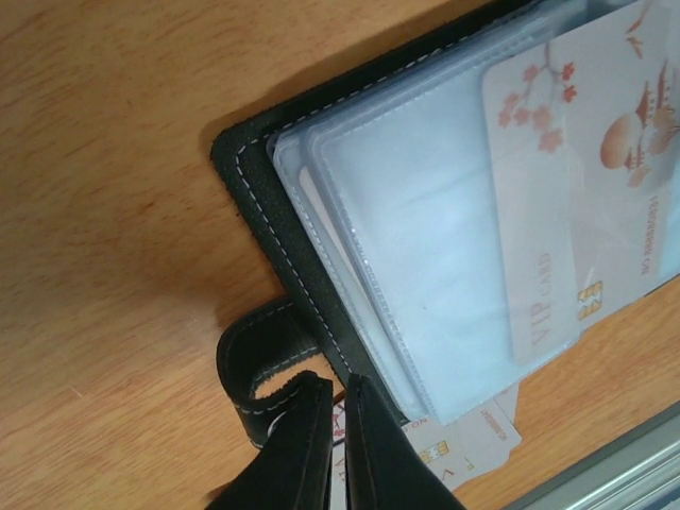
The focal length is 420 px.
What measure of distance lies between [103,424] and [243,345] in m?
0.04

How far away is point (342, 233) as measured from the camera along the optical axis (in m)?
0.08

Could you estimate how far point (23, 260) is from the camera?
80 millimetres

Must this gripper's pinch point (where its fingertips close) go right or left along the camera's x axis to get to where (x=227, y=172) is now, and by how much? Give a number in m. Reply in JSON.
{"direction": "left", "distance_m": 0.022}

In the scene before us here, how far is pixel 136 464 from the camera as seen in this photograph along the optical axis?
0.376 ft

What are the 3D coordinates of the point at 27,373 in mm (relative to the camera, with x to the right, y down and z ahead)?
(-69, 27, 92)

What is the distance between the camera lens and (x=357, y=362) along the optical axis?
4.25 inches

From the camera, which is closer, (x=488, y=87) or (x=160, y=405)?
(x=488, y=87)

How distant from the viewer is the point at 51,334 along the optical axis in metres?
0.09

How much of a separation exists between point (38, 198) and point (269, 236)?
0.04m

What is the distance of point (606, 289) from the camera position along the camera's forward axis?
11.6cm

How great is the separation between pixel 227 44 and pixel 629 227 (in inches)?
4.20

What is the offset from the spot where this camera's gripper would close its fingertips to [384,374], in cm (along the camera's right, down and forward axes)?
(1.2, -0.2, 1.3)

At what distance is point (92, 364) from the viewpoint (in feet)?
0.32

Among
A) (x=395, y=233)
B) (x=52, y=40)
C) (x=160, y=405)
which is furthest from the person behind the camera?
(x=160, y=405)

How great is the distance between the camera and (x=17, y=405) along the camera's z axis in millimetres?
95

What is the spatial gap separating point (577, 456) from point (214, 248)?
0.664 feet

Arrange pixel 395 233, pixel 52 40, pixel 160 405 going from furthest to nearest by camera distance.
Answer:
pixel 160 405, pixel 395 233, pixel 52 40

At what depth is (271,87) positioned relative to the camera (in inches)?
3.11

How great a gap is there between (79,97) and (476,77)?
7.1 centimetres

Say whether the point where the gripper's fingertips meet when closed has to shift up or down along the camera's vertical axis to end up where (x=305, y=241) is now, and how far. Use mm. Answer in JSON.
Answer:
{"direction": "up", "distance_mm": 36}

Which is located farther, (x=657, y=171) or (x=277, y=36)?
(x=657, y=171)

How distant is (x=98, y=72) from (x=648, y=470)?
301 millimetres

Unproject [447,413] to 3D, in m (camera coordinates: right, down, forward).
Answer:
(0.033, 0.048, 0.122)

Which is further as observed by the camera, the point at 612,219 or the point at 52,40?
the point at 612,219

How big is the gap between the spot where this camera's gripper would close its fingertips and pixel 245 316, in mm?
30

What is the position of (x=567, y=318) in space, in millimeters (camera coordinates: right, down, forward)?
(65, 19, 116)
